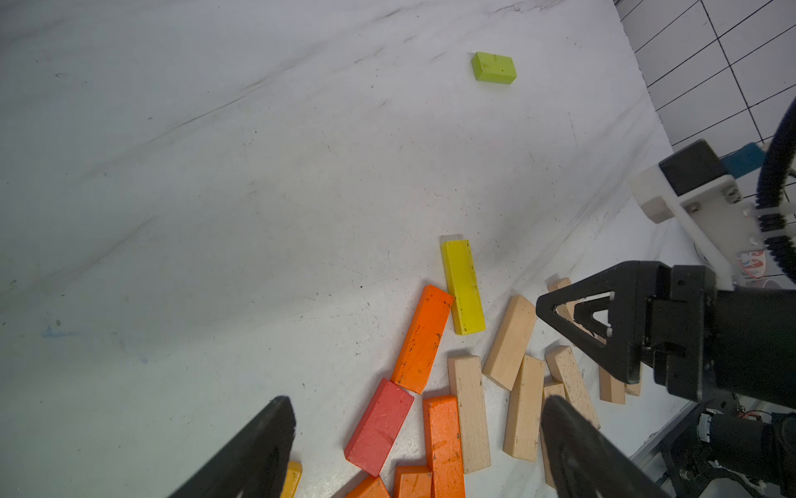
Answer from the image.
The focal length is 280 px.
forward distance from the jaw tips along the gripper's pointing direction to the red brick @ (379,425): 0.079 meters
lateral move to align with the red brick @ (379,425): 0.026 meters left
